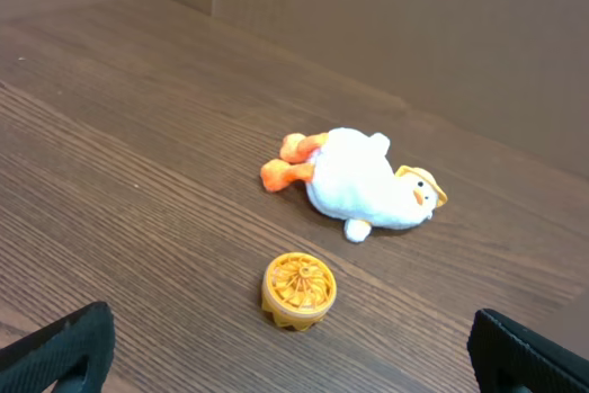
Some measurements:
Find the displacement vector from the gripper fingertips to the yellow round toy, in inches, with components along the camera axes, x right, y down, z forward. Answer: (0.2, 1.1, 6.1)
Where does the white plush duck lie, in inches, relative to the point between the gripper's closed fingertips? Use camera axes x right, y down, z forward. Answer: (2.5, -1.2, 8.5)
